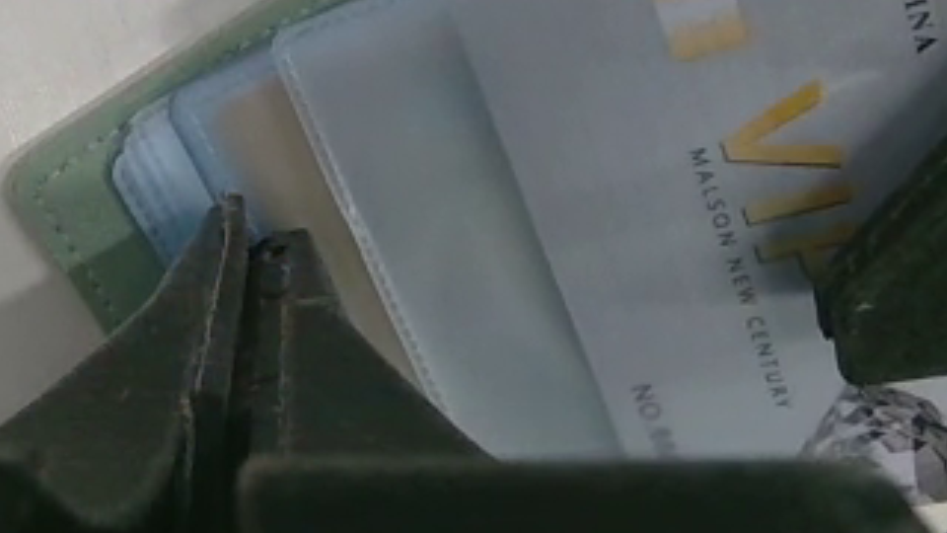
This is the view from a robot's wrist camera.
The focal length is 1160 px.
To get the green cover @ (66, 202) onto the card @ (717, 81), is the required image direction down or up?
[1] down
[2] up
[2] up
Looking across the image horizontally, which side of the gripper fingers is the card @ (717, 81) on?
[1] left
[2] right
[2] right
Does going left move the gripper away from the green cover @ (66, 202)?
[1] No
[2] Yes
[1] No
